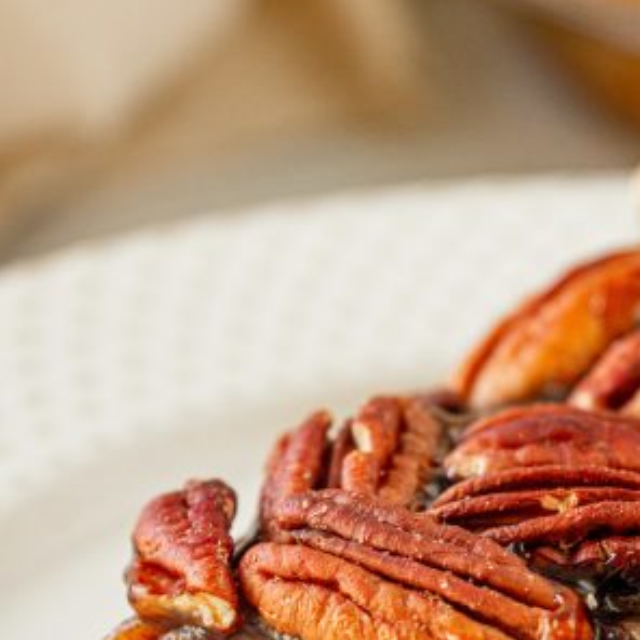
Length of the straight line joining the pecan half seen at (x=414, y=595) and the toasted pecan seen at (x=187, y=558)? Roughly 2.3 cm.
From where this photo was taken, how far away is the toasted pecan seen at (x=187, y=558)? The depth is 36.8 cm.
Find the depth of the pecan half seen at (x=414, y=595). I'd estimate 35.9 cm.
How far off is pixel (x=375, y=528) from pixel (x=20, y=299)? The distance is about 8.9 cm.
Depth estimate for pixel (x=107, y=50), please. 54.6 cm from the camera.
Range to pixel (x=375, y=528)? The depth is 36.7 cm.
depth from camera for pixel (x=158, y=264) Estimated at 45.2 cm.
